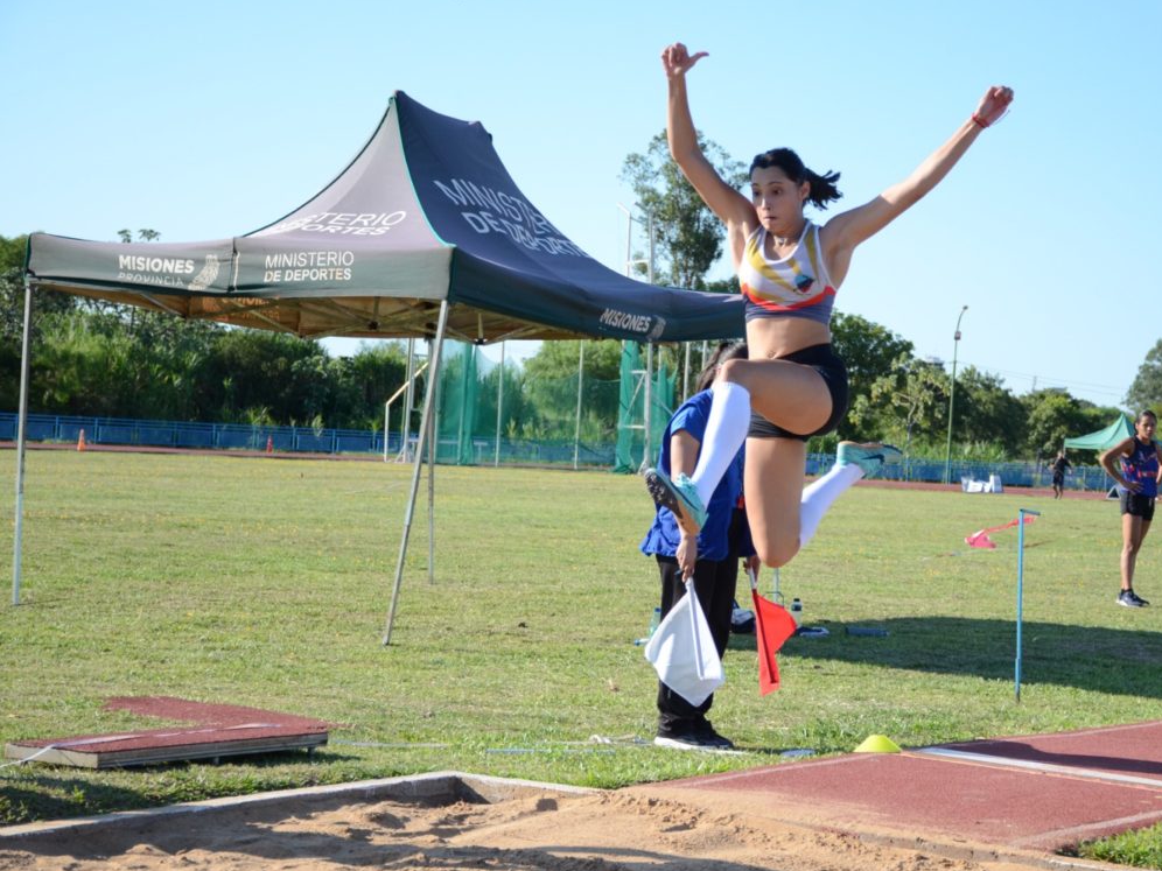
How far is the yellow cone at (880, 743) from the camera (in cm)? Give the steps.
Edge pixels: (853, 749), (901, 749)
Real span ≈ 21.7 cm
Span in pixels = 901 − 853 = 48 px
Focal length ≈ 1380 px
Distance = focal length × real span ÷ span in pixels = 1380 × 21.7 ÷ 48 = 623.9 cm
